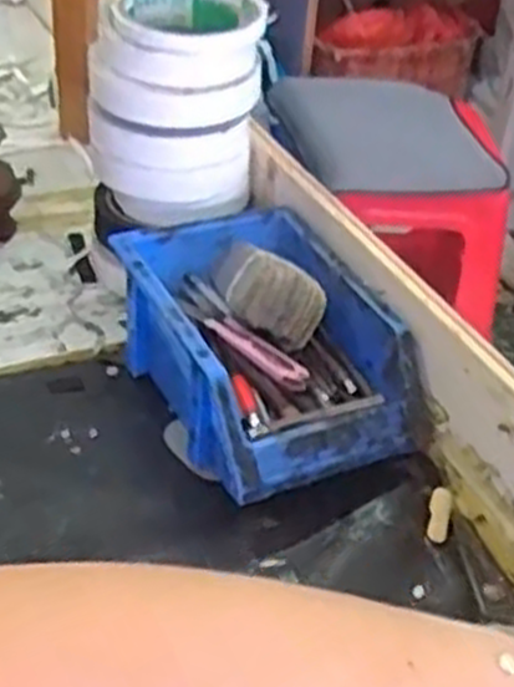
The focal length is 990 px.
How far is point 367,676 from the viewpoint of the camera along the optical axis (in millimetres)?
242

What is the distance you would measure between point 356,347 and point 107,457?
0.156 meters

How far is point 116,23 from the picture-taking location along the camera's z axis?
2.000 feet

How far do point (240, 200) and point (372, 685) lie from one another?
1.585 ft

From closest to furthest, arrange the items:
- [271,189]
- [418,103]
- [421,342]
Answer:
[421,342], [271,189], [418,103]

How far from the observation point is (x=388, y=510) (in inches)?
20.57

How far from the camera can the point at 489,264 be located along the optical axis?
5.709 feet

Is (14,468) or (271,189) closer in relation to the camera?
(14,468)

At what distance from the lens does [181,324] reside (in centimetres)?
53.9

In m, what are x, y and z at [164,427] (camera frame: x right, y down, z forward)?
(-0.054, 0.050, 0.586)

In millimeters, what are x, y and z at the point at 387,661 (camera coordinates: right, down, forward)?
(34, 82, 247)

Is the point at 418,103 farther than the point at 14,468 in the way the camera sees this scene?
Yes

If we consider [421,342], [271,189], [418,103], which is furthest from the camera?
[418,103]

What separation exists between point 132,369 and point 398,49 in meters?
1.965

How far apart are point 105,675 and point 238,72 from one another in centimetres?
45.8

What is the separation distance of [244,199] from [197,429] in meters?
0.206

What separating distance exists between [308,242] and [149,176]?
109mm

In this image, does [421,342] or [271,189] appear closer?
[421,342]

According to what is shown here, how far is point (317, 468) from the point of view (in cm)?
52.3

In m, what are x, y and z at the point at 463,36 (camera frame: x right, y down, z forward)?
(0.523, -0.763, 2.583)

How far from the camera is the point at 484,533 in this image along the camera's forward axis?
0.533m

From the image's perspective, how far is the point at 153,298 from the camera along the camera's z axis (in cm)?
56.4

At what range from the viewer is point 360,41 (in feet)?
7.893
